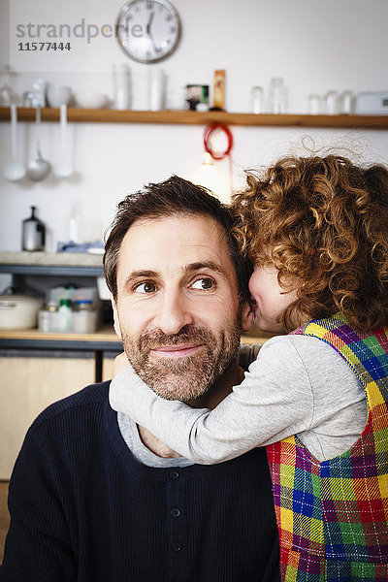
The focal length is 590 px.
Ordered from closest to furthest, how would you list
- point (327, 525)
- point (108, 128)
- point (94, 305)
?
point (327, 525) < point (94, 305) < point (108, 128)

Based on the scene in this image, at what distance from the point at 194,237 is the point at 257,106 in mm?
2835

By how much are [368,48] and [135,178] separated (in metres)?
1.79

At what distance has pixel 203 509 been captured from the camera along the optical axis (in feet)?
3.94

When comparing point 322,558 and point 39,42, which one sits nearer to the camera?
point 322,558

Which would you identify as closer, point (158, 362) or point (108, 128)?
point (158, 362)

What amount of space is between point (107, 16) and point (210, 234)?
10.6 ft

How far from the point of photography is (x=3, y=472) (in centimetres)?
322

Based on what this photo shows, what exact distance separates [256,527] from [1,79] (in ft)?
11.9

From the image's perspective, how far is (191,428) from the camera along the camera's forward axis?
3.78 ft

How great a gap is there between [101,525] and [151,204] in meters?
0.70

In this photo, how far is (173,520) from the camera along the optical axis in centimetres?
120

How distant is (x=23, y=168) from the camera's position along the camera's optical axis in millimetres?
3990

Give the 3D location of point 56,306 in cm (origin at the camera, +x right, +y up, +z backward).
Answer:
(-77, -8, -332)

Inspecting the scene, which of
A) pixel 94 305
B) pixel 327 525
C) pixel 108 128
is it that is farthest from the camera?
pixel 108 128

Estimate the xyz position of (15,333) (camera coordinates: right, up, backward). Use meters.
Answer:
(-0.97, -0.23, -3.21)

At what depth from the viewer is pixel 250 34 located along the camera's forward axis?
13.1 ft

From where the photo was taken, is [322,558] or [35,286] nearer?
[322,558]

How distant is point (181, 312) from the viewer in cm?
120

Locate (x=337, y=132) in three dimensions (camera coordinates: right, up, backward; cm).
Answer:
(96, 107, -399)

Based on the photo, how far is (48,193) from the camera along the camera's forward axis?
4.10 meters

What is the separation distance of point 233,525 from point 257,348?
0.53 meters

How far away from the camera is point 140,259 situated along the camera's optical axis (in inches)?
49.8
